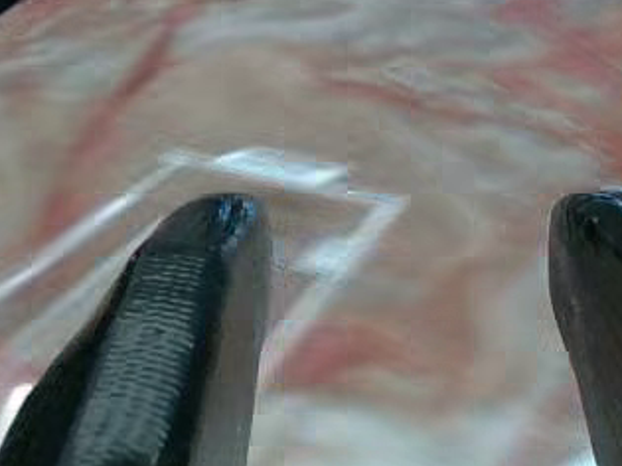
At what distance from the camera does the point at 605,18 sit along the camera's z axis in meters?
0.467

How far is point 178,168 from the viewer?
35.4cm

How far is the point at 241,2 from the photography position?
21.59 inches

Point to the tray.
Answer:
(113, 263)

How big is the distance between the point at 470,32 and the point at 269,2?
0.152 m

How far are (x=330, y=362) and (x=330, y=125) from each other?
0.524 feet

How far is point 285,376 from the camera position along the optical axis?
24.6 centimetres

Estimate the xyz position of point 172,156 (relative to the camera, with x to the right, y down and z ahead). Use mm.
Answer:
(-63, -35, 368)

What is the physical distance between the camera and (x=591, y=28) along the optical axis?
0.453m

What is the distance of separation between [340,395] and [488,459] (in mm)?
46

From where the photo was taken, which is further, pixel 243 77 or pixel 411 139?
pixel 243 77

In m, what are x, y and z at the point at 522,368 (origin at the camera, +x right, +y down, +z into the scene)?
(0.063, 0.040, 0.239)

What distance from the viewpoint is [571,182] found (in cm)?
31.8

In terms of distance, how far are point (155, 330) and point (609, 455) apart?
0.166 ft

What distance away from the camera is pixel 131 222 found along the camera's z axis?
322 millimetres

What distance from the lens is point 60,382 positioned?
0.213ft

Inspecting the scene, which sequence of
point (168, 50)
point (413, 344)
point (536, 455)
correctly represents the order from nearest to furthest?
point (536, 455) → point (413, 344) → point (168, 50)

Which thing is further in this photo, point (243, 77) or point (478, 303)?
point (243, 77)
